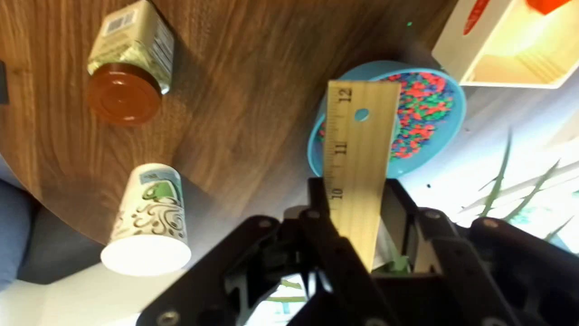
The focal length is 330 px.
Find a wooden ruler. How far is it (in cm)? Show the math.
Pixel: (363, 101)
Edges: (323, 167), (384, 176)
Span in the image = √((384 − 323)² + (176 − 167)²) = 62 px
Physical span ≈ 2.9 cm
Distance = focal length × physical span / span in the image = 330 × 2.9 / 62 = 15.4 cm
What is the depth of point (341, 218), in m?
0.167
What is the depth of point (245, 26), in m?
0.308
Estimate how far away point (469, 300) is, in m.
0.075
